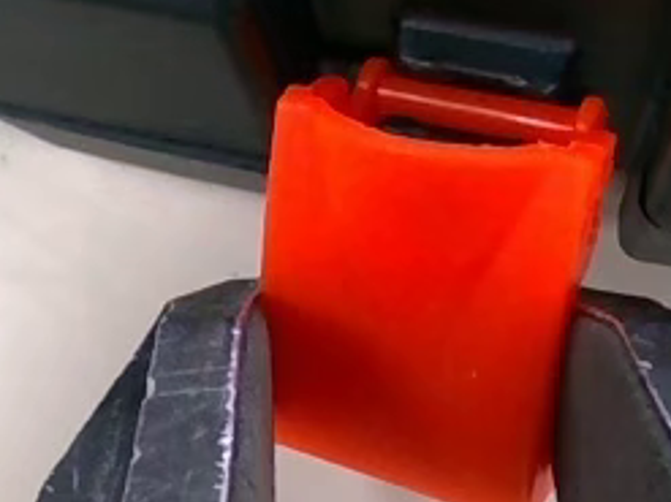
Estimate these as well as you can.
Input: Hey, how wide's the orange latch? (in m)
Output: about 0.026 meters
